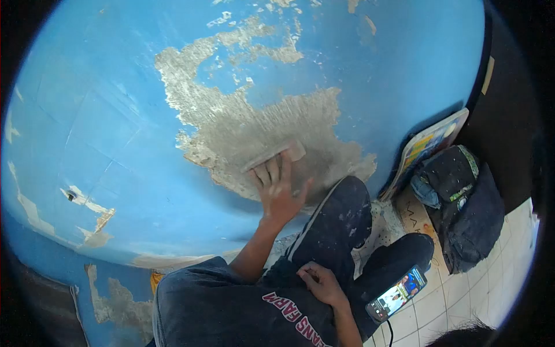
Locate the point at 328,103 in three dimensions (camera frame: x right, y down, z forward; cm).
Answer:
(9.0, -11.6, 26.1)

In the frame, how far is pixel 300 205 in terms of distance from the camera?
0.38 meters

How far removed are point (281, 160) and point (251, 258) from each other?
240 mm

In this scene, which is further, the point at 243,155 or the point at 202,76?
the point at 243,155

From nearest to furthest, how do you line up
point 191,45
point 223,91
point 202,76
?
point 191,45 → point 202,76 → point 223,91

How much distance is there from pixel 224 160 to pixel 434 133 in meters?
0.57

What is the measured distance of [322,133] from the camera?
12.54 inches

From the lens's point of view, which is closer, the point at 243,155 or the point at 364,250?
the point at 243,155

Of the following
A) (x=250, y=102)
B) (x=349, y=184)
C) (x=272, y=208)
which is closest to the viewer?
(x=250, y=102)

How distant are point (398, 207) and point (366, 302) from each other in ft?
2.04

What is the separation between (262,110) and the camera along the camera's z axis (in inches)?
9.71

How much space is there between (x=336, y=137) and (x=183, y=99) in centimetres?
28.3

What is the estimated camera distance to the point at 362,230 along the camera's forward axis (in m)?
0.75

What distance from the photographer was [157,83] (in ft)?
0.52

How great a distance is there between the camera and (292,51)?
17.6cm

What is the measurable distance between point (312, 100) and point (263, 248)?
0.33 metres

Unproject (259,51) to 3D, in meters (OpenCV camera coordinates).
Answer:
(-0.016, -0.142, 0.168)

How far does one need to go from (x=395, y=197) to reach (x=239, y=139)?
34.97 inches

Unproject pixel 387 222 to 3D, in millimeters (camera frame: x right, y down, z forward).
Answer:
(621, 258, 791)

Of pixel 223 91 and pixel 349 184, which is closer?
pixel 223 91

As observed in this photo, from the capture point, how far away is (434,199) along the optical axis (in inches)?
15.10

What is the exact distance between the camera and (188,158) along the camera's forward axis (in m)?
0.28

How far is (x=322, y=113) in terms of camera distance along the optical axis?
0.28m
